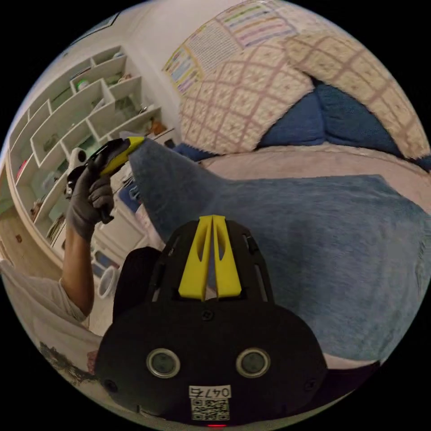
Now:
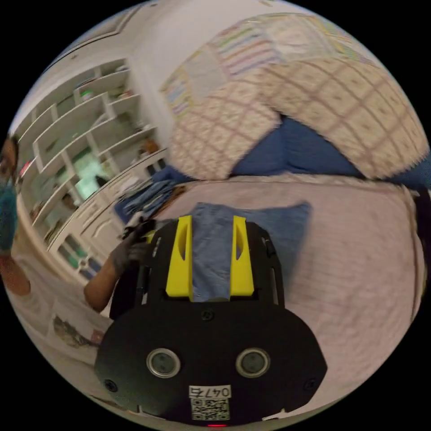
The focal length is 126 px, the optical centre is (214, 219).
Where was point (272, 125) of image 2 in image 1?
[306, 88]
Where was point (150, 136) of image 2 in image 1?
[154, 117]
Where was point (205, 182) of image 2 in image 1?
[226, 156]
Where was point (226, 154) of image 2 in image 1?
[253, 119]
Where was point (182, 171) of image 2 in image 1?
[198, 146]
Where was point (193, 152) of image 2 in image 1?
[210, 123]
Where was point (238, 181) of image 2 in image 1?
[271, 151]
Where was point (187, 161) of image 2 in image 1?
[203, 133]
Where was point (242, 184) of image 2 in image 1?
[278, 153]
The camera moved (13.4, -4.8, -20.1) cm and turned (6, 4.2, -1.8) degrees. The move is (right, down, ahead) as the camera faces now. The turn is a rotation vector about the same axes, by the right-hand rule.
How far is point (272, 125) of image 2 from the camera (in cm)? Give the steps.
Same point in image 1: (306, 88)
Lens distortion: too large to triangulate
Estimated depth ≈ 68.0 cm
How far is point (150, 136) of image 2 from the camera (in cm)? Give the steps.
Same point in image 1: (154, 117)
Lens distortion: too large to triangulate
Estimated depth ≈ 211.0 cm
